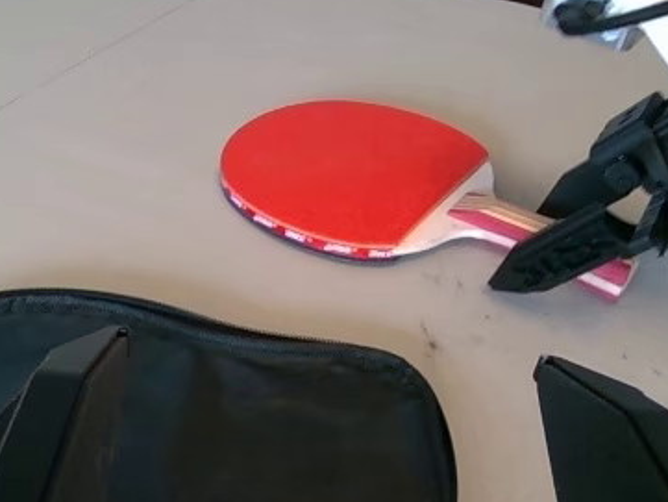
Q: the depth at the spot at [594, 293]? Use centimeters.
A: Roughly 40.0 cm.
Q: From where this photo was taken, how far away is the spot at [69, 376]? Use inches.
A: Roughly 3.9 in.
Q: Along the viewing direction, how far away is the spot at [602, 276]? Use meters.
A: Roughly 0.394 m.
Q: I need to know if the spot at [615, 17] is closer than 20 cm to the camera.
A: No.
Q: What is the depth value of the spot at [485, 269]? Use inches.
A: Roughly 16.2 in.
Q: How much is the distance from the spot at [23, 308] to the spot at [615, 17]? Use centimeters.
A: Roughly 29.3 cm.
